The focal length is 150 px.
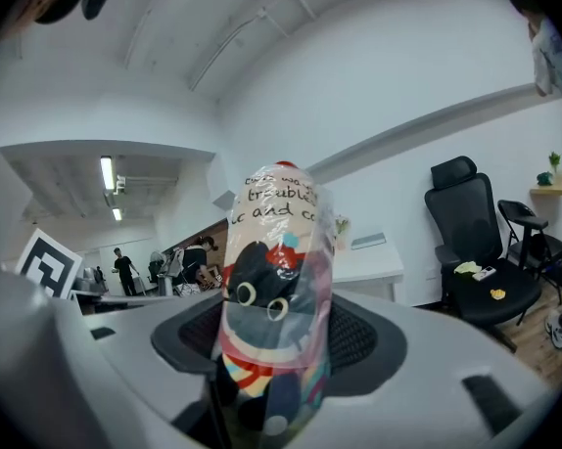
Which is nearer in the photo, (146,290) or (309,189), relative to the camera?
(309,189)

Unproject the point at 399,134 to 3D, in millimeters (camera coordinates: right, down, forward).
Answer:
(901, -660, 828)

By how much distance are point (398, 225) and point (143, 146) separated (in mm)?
2316

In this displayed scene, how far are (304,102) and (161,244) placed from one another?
6534 mm

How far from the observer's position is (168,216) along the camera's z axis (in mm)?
3683

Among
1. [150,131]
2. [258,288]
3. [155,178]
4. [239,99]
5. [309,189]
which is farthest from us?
[155,178]

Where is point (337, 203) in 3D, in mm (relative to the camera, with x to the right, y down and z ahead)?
(486, -175, 1224)

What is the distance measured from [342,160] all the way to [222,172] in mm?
1242

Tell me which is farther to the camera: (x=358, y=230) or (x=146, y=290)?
(x=146, y=290)

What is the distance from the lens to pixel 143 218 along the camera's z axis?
459.2 cm

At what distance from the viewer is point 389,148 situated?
2.974ft

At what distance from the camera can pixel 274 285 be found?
0.076 metres

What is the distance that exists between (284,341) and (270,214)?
0.073m

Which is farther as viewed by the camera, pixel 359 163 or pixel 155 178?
pixel 155 178

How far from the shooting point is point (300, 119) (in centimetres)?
110.5

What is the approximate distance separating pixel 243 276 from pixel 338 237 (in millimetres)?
1180

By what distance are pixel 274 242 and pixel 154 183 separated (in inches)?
163.03

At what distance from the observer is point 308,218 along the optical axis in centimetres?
9.2

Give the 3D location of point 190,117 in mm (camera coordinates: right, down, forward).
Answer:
(-1066, -1266, 1325)

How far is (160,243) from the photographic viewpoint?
16.098 feet

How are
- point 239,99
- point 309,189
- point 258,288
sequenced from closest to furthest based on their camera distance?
point 258,288 < point 309,189 < point 239,99

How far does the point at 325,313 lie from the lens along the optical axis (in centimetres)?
8.1

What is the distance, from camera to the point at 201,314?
0.222 feet
